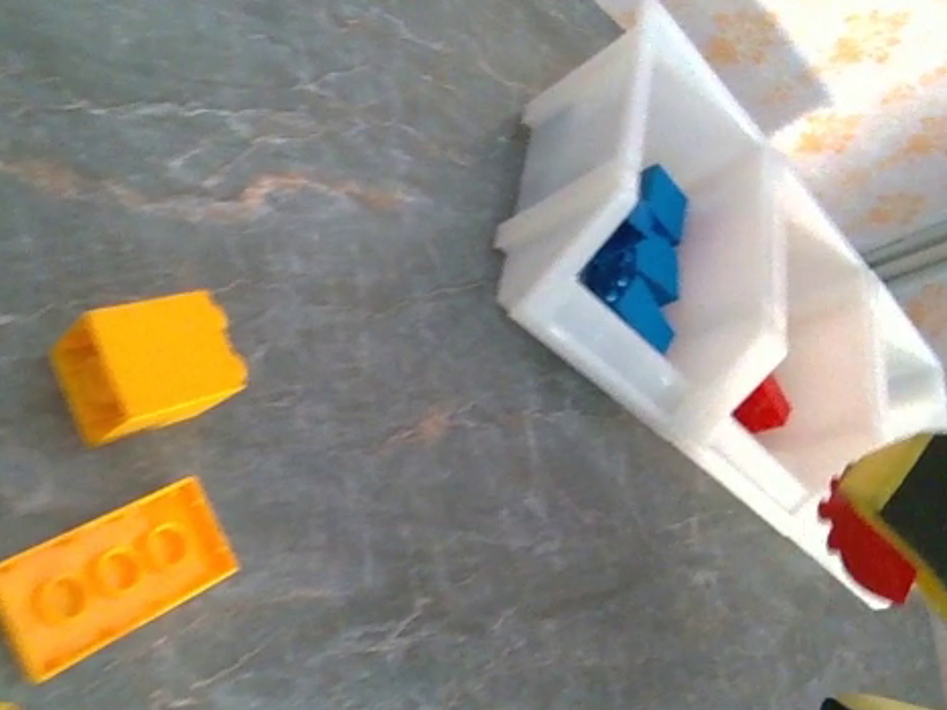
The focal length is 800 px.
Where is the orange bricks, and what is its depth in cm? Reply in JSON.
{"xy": [106, 575], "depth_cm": 21.9}
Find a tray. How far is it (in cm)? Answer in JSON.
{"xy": [568, 313], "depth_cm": 34.5}
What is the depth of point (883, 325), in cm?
51.4
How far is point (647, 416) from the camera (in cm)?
38.4
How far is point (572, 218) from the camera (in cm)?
34.0
